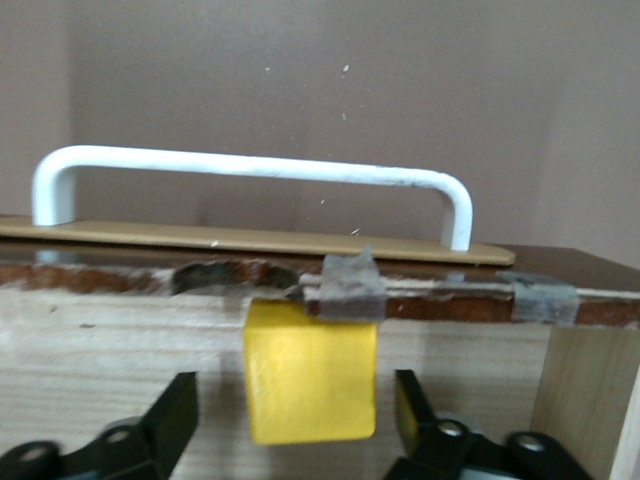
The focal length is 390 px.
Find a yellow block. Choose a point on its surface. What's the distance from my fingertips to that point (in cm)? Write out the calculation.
Where the fingertips would meet: at (296, 382), depth ≈ 16.4 cm
Yellow block: at (310, 372), depth ≈ 13.2 cm
Ahead = object depth − fingertip depth = 13.2 − 16.4 = -3.2 cm
Right of the fingertips ≈ 0.7 cm
Down from the fingertips ≈ -1.5 cm
Distance = √(ahead² + right² + down²) = √((-3.2)² + 0.7² + (-1.5)²) = 3.6 cm
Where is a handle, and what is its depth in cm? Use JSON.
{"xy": [250, 165], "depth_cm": 14.1}
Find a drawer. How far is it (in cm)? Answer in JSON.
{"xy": [120, 340], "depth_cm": 18.3}
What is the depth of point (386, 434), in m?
0.204
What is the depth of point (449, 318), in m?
0.123
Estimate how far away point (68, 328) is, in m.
0.181
